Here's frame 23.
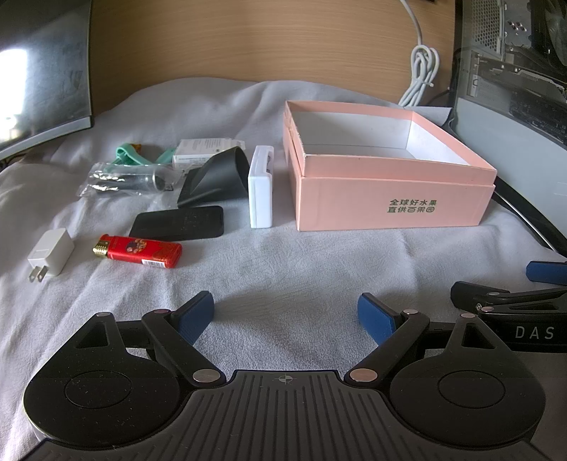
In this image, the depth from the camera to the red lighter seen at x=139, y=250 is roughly 17.8 cm.
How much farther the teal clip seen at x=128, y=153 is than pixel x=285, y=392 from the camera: 21.1 cm.
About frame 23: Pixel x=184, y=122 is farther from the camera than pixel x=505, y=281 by 16.5 cm.
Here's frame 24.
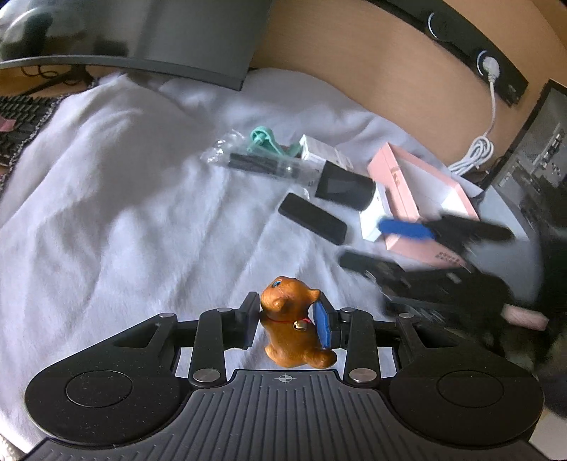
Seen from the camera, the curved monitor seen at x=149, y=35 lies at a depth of 25.1 cm.
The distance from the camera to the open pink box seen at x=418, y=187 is 46.5 cm.
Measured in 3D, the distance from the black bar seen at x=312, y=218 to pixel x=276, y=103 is 20.4 cm.
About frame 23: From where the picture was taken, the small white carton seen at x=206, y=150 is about 28.5 cm away.
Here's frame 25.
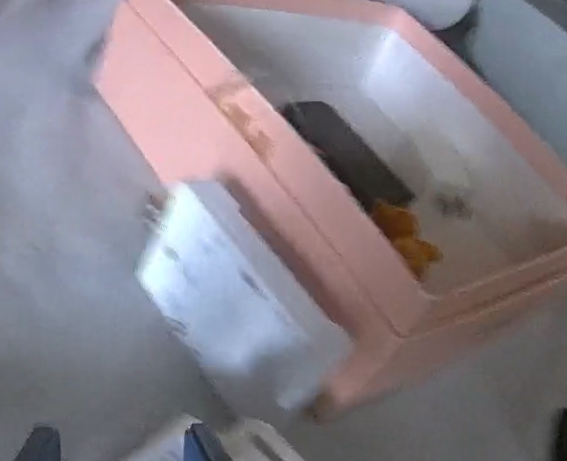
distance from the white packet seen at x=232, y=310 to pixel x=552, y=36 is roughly 33.4 cm
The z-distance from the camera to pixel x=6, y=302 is 19.4 cm.
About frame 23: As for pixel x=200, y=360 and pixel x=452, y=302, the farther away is pixel x=452, y=302.
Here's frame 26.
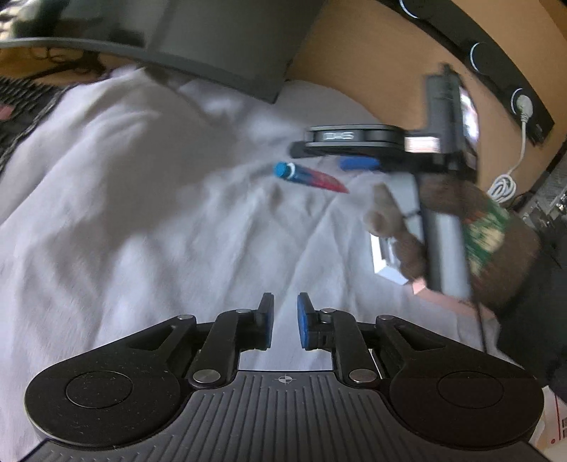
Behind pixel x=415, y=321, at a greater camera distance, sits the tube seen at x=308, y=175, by 7.2 cm.
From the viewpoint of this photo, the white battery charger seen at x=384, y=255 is 29.7 cm away.
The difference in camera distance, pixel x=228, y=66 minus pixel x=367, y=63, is -9.3 cm.
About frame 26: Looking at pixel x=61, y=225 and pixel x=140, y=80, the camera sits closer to pixel x=61, y=225.
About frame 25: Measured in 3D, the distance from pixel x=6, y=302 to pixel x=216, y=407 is 7.6 cm.
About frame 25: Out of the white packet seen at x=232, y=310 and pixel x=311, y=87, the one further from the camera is pixel x=311, y=87.
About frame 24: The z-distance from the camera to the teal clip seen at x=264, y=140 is 33.0 cm.
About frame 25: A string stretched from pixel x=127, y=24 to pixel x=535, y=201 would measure 23.4 cm.
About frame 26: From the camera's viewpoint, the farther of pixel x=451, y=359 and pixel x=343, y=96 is pixel x=343, y=96.
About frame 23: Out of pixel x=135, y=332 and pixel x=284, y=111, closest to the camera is pixel x=135, y=332.
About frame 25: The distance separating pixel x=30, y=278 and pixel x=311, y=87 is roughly 23.8 cm.
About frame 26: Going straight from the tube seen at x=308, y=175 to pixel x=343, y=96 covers 15.6 cm.
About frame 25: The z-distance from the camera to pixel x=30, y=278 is 20.5 cm.
